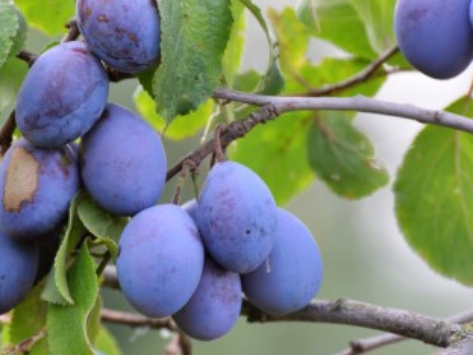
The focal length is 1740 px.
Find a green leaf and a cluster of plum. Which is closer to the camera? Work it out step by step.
Green leaf: at (457, 201), depth ≈ 67.5 cm
Cluster of plum: at (219, 255), depth ≈ 51.1 cm
Depths: 51.1 < 67.5
Closer: cluster of plum
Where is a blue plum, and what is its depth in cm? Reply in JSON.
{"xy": [437, 21], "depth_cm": 57.4}
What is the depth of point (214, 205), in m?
0.51
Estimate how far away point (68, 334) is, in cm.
50.4
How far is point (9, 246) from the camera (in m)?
0.53
